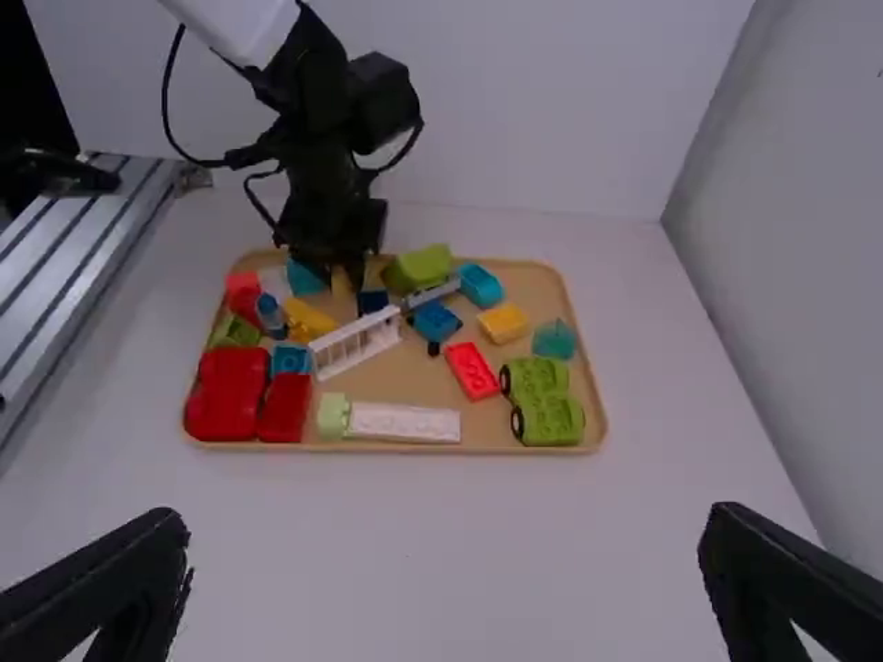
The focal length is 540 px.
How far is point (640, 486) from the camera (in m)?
0.47
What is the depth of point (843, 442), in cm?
46.3
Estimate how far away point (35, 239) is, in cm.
56.3
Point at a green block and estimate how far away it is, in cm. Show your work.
Location: (333, 417)
Edge pixels: (333, 393), (333, 437)
Size in the image = 437 - 393 = 44 px
True size ≈ 3.7 cm
Depth = focal length · true size / size in the image = 540 · 3.7 / 44 = 45.4 cm
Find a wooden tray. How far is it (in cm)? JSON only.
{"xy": [418, 379], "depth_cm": 52.3}
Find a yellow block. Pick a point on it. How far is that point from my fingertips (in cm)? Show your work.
Where the fingertips would meet: at (447, 535), depth ≈ 9.5 cm
Yellow block: at (504, 323), depth ≈ 56.2 cm
Ahead = object depth - fingertip depth = 56.2 - 9.5 = 46.7 cm
Right of the fingertips ≈ 6.2 cm
Down from the fingertips ≈ -4.9 cm
Total distance = √(ahead² + right² + down²) = √(46.7² + 6.2² + (-4.9)²) = 47.4 cm
